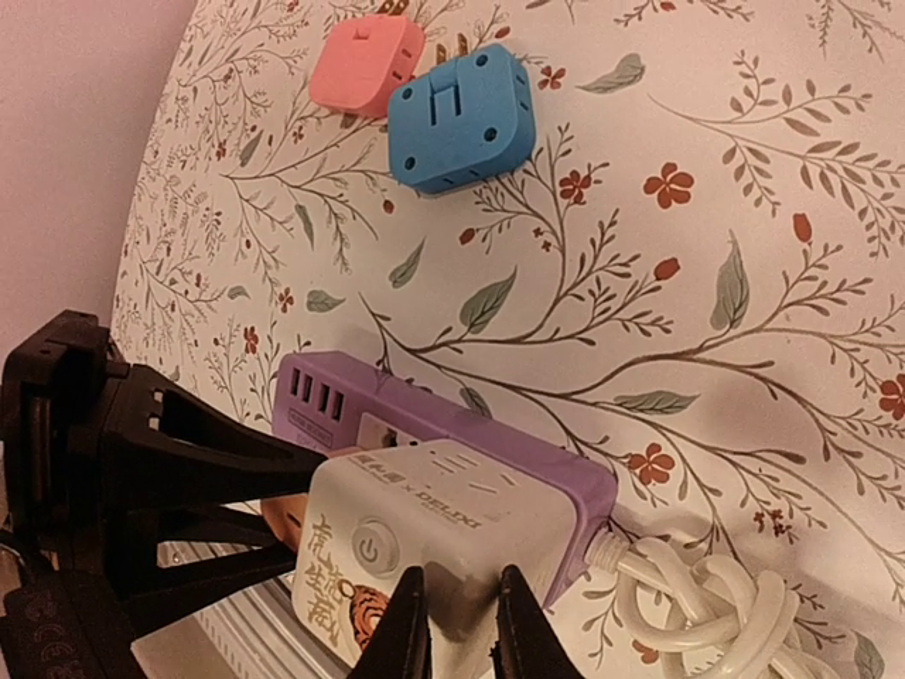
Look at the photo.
Q1. If I'm the end effector, what's the offset to the pink socket cube from my fingertips, in mm?
A1. 41 mm to the left; 128 mm up; 189 mm forward

Q2. Tell me whether the jaws would still fall short of the purple power strip once pushed 160 mm along their axis. Answer yes or no.
A2. No

Q3. Give me the depth of the blue plug. In mm, please.
A3. 180 mm

Q4. sideways and vertical correction to aim the gripper at the blue plug, in mm?
A4. 3 mm to the right; 86 mm up

Q5. Give me the side offset to the purple power strip, measured from the fingertips. In mm, please.
A5. 56 mm to the left

